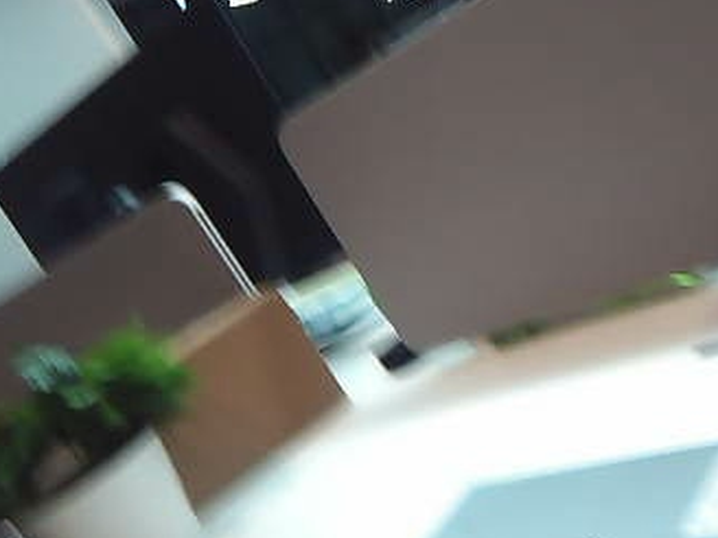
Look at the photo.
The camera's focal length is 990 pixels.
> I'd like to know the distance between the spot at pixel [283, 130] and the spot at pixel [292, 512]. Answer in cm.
39.8 centimetres
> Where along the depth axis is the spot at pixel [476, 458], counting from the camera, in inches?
33.5 inches
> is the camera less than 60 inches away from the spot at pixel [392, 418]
Yes
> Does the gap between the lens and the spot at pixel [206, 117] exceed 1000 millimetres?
Yes
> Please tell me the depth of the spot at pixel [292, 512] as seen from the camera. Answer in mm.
997 millimetres
